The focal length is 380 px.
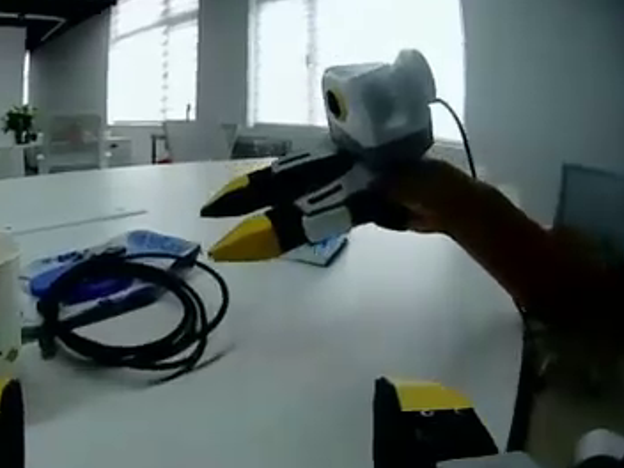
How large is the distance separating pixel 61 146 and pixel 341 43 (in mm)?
2211

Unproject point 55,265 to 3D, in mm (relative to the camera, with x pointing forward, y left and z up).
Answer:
(310, 251, -35)

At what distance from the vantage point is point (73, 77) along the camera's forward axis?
4367 millimetres

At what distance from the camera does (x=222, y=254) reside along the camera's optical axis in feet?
0.82

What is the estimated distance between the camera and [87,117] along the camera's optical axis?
232.8 cm

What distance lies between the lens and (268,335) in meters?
0.28

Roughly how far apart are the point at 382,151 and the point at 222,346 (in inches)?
6.85

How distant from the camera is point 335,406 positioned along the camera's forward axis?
0.21m

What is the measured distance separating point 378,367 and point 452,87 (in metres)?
2.29

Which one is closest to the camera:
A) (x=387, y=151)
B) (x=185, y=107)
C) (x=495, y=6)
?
(x=387, y=151)

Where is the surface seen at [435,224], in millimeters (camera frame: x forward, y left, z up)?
(294, -101, 6)

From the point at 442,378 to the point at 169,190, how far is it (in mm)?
704

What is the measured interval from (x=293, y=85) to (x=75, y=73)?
382.0 centimetres

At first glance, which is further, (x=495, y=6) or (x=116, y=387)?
(x=495, y=6)

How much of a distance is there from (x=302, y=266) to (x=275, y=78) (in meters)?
2.76

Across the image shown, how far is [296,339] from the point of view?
0.898 feet

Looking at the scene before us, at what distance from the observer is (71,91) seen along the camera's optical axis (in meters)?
4.42

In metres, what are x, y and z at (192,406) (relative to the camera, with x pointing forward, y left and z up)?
(0.187, 0.061, -0.098)

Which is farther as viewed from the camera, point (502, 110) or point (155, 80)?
point (155, 80)

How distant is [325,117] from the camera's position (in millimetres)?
2692

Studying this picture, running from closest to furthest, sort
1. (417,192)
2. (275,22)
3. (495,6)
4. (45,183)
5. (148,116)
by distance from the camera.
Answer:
(417,192) < (45,183) < (495,6) < (275,22) < (148,116)

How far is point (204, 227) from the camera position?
0.53 meters

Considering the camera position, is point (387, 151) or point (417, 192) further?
point (417, 192)
